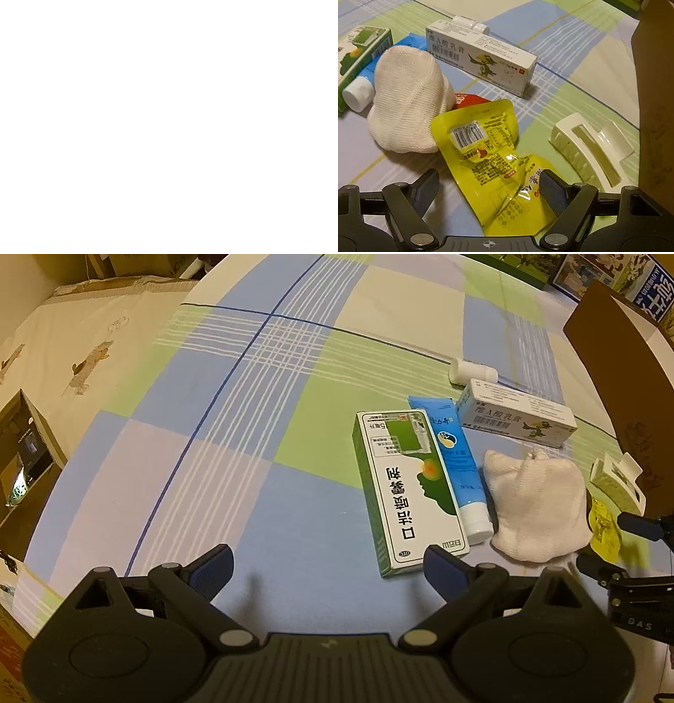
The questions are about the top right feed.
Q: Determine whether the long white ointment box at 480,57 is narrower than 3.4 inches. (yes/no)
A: Yes
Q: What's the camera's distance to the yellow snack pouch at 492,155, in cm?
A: 15.8 centimetres, roughly.
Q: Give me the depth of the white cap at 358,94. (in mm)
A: Depth: 182 millimetres.
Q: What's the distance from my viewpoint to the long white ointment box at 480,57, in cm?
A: The long white ointment box at 480,57 sits about 22.1 centimetres away.
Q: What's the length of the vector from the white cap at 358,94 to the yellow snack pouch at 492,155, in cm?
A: Roughly 13.1 centimetres in a straight line.
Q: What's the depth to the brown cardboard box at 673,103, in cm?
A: Maybe 16.0 centimetres.
